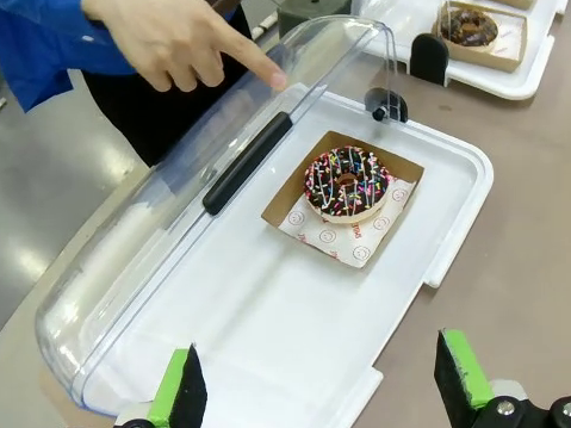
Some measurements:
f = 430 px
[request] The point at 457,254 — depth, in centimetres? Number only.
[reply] 43.7
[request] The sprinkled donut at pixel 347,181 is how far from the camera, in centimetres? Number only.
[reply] 47.6
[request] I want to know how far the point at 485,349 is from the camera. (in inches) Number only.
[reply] 15.0
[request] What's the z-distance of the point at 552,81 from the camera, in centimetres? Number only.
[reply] 53.4
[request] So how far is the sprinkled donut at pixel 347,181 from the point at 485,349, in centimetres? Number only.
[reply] 23.4
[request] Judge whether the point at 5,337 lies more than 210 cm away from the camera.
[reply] no
